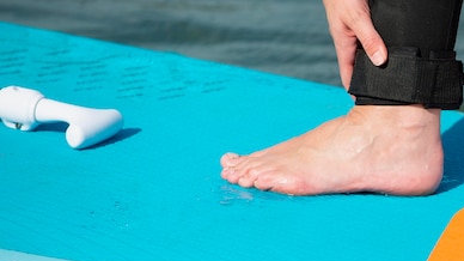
As the crow flies, the spot at pixel 227,116 to the velcro strap seen at 410,78 is 0.4 m.
The camera sees the velcro strap at a depth of 1.9 m.
The distance from the camera to the spot at pixel 87,122 is 2.0 m.
The spot at pixel 133,183 appears at a camera distance of 2.0 m.
Seen from the camera, the spot at pixel 417,193 lies at a depth of 1.9 m.
